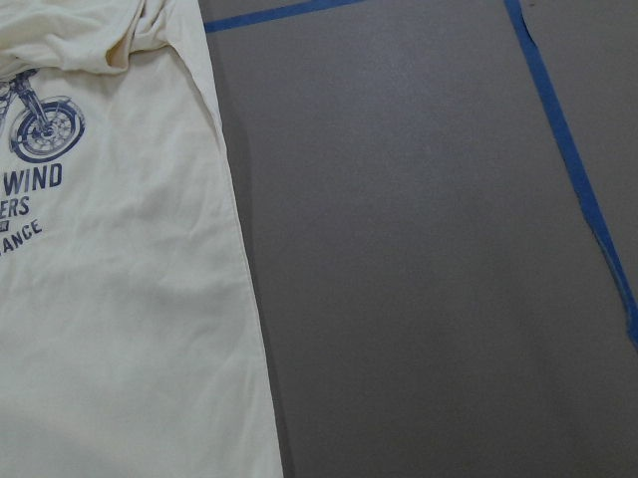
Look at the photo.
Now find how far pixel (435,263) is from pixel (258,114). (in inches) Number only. 5.9
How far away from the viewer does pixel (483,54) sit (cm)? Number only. 30.1
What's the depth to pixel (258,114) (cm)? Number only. 30.5
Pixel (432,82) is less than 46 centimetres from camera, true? yes
